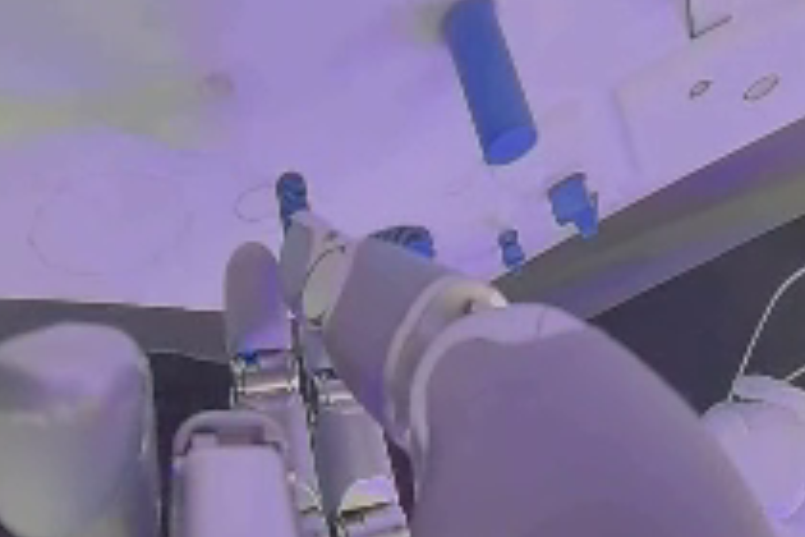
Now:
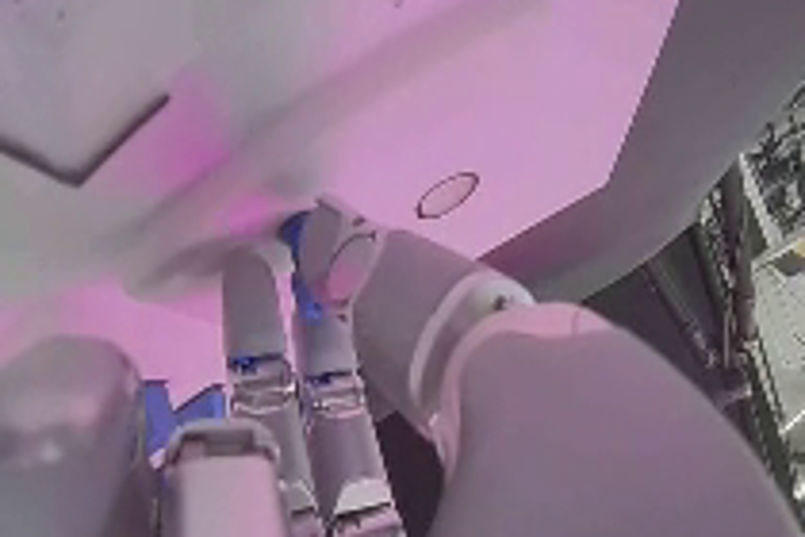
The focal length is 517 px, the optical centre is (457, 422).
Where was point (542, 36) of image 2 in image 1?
out of view
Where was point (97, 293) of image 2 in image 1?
[598, 99]
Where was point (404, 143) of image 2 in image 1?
[748, 53]
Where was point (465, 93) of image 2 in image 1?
[780, 32]
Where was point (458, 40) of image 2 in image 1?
[785, 6]
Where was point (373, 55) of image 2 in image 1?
[754, 9]
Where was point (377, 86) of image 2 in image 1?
[750, 23]
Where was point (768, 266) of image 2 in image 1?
out of view
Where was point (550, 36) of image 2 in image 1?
out of view
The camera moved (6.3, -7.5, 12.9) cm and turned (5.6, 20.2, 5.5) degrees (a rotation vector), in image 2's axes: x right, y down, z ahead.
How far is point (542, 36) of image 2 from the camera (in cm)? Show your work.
Match in image 1: out of view, so can't triangulate
Depth by eye: about 11.8 cm
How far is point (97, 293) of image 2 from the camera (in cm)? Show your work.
Match in image 1: (598, 99)
Lens distortion: too large to triangulate
Depth by eye: about 10.8 cm
